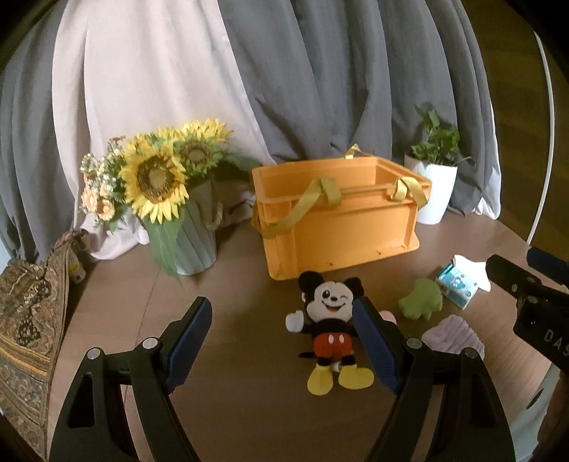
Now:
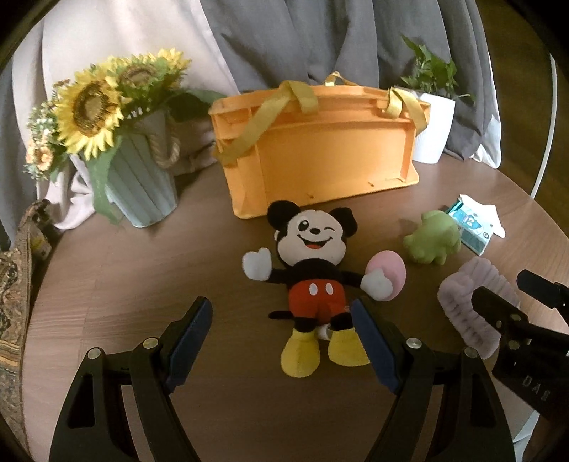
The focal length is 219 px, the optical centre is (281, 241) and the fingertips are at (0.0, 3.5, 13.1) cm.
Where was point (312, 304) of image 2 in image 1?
[329, 348]
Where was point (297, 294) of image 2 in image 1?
[319, 342]
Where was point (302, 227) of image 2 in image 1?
[324, 296]
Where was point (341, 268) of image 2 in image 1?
[350, 323]
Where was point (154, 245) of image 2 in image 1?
[198, 293]
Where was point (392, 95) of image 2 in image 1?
[399, 183]
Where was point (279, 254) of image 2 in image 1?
[308, 313]
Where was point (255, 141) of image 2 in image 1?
[292, 225]
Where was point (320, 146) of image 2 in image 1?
[341, 226]
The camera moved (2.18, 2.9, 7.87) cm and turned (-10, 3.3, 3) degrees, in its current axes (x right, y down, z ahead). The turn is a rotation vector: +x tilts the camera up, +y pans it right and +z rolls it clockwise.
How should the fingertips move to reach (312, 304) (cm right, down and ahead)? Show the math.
In image 1: (329, 348)
Lens distortion: too large to triangulate
Estimated depth ≈ 14.5 cm
Right of the camera = (x − centre x) × depth / focal length = (312 − 281) × 14.5 / 219 = 2.1 cm
Down from the camera = (y − centre y) × depth / focal length = (304 − 241) × 14.5 / 219 = 4.2 cm
Offset = (right, down, depth) − fingertips = (2.1, 4.2, 14.5) − (0.0, 3.5, 13.1) = (2.1, 0.7, 1.4) cm
If I closed now, would that point be between the fingertips? maybe
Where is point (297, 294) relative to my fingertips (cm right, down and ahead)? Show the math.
In image 1: (319, 342)
Lens distortion: too large to triangulate
Estimated depth ≈ 15.3 cm
Right of the camera = (x − centre x) × depth / focal length = (297 − 281) × 15.3 / 219 = 1.1 cm
Down from the camera = (y − centre y) × depth / focal length = (294 − 241) × 15.3 / 219 = 3.7 cm
Offset = (right, down, depth) − fingertips = (1.1, 3.7, 15.3) − (0.0, 3.5, 13.1) = (1.1, 0.2, 2.2) cm
If I closed now, would that point be between the fingertips? no
